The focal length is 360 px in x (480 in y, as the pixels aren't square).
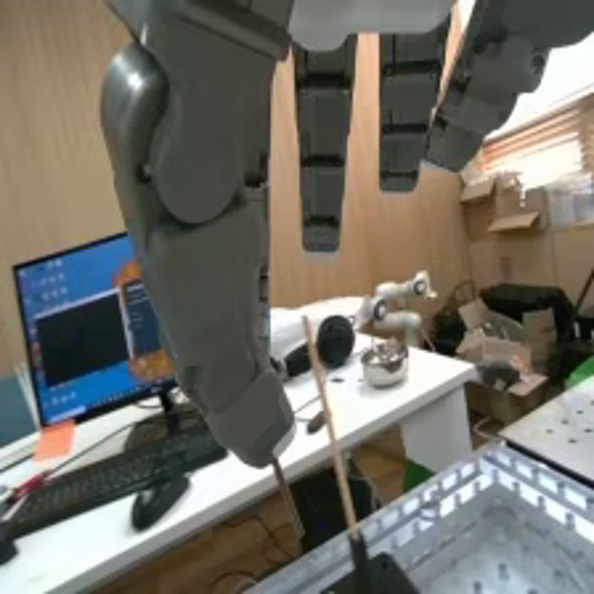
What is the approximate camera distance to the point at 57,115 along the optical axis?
7.869 ft

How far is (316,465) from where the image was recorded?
2.166 ft

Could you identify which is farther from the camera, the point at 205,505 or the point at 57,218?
the point at 57,218

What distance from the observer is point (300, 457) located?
0.65 m

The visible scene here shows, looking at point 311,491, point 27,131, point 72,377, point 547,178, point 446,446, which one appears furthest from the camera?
point 547,178

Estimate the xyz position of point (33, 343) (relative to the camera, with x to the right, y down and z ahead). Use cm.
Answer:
(-65.5, 8.8, 88.1)

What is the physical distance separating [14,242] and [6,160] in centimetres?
39.8

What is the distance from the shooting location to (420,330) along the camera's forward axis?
109.76 inches

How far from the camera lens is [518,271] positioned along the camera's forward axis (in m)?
2.90

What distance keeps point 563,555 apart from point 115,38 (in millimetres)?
3075

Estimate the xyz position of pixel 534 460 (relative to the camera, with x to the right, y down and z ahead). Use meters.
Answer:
(0.251, 0.133, 0.387)

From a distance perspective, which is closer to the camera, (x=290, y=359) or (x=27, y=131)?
(x=290, y=359)

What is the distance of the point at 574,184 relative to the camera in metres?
2.47

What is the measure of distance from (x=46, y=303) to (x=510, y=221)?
119.40 inches

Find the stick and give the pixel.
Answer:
[332,430]

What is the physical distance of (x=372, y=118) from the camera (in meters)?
3.03

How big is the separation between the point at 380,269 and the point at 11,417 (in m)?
2.60

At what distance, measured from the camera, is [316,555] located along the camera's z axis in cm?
34.5
